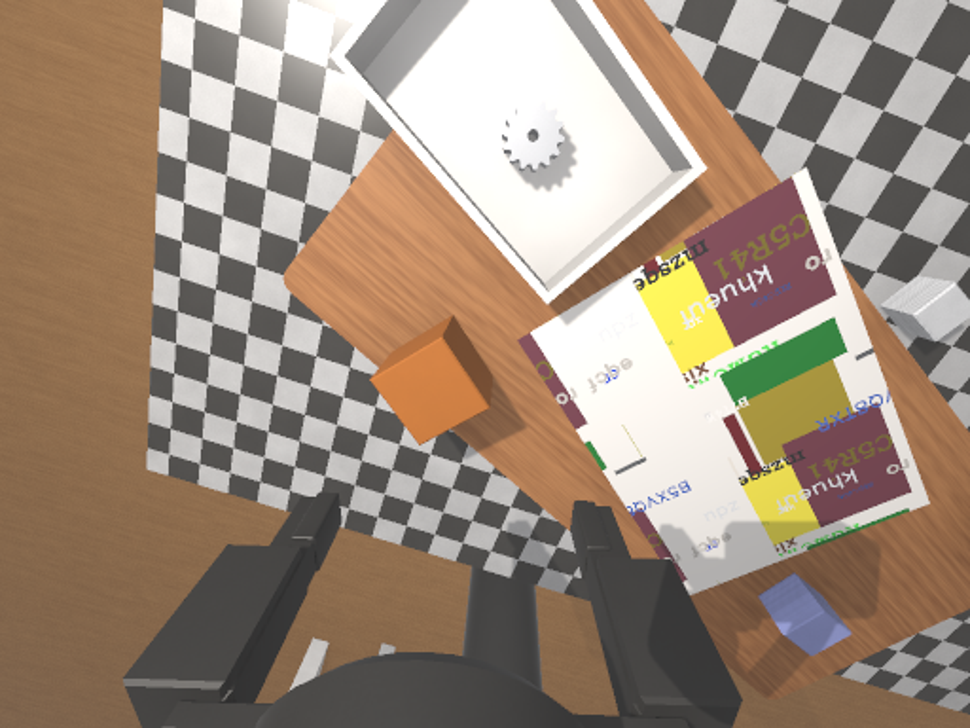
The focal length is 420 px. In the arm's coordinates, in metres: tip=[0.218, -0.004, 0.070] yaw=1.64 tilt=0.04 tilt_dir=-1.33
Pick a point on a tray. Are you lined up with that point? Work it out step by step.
Tray: at (468, 101)
Spot straight below the gripper: (476, 395)
Offset right in the image ~ -0.012 m
Offset up in the image ~ 0.171 m
Image right, in the arm's axes = (cos(yaw), sin(yaw)) = (cos(1.64), sin(1.64)) = (-0.069, 0.998)
Image up, in the arm's axes = (-sin(yaw), cos(yaw)) = (-0.998, -0.069)
Move = offset right * image right + offset up * image up = -0.012 * (-0.069, 0.998) + 0.171 * (-0.998, -0.069) = (-0.170, -0.024) m
Target = tip + move = (0.218, -0.004) + (-0.170, -0.024) = (0.048, -0.028) m
Length of the move = sqrt((-0.170)**2 + (-0.024)**2) = 0.172 m
Lined up (within 0.02 m)? 0.172 >= 0.02, so no
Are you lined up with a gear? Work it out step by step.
Gear: at (537, 124)
Spot straight below the gripper: (476, 395)
Offset right in the image ~ 0.029 m
Offset up in the image ~ 0.157 m
Image right, in the arm's axes = (cos(yaw), sin(yaw)) = (cos(1.64), sin(1.64)) = (-0.069, 0.998)
Image up, in the arm's axes = (-sin(yaw), cos(yaw)) = (-0.998, -0.069)
Move = offset right * image right + offset up * image up = 0.029 * (-0.069, 0.998) + 0.157 * (-0.998, -0.069) = (-0.159, 0.018) m
Target = tip + move = (0.218, -0.004) + (-0.159, 0.018) = (0.059, 0.014) m
Length of the move = sqrt((-0.159)**2 + 0.018**2) = 0.160 m
Lined up (within 0.02 m)? 0.160 >= 0.02, so no
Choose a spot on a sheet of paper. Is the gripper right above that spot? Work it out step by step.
Sheet of paper: at (736, 393)
Spot straight below the gripper: (476, 395)
Offset right in the image ~ 0.192 m
Offset up in the image ~ -0.014 m
Image right, in the arm's axes = (cos(yaw), sin(yaw)) = (cos(1.64), sin(1.64)) = (-0.069, 0.998)
Image up, in the arm's axes = (-sin(yaw), cos(yaw)) = (-0.998, -0.069)
Move = offset right * image right + offset up * image up = 0.192 * (-0.069, 0.998) + (-0.014) * (-0.998, -0.069) = (0.001, 0.193) m
Target = tip + move = (0.218, -0.004) + (0.001, 0.193) = (0.219, 0.189) m
Length of the move = sqrt(0.001**2 + 0.193**2) = 0.193 m
Lined up (within 0.02 m)? 0.193 >= 0.02, so no
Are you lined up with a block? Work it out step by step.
Block: at (927, 308)
Spot straight below the gripper: (476, 395)
Offset right in the image ~ 0.278 m
Offset up in the image ~ 0.061 m
Image right, in the arm's axes = (cos(yaw), sin(yaw)) = (cos(1.64), sin(1.64)) = (-0.069, 0.998)
Image up, in the arm's axes = (-sin(yaw), cos(yaw)) = (-0.998, -0.069)
Move = offset right * image right + offset up * image up = 0.278 * (-0.069, 0.998) + 0.061 * (-0.998, -0.069) = (-0.080, 0.273) m
Target = tip + move = (0.218, -0.004) + (-0.080, 0.273) = (0.138, 0.269) m
Length of the move = sqrt((-0.080)**2 + 0.273**2) = 0.284 m
Lined up (within 0.02 m)? 0.284 >= 0.02, so no
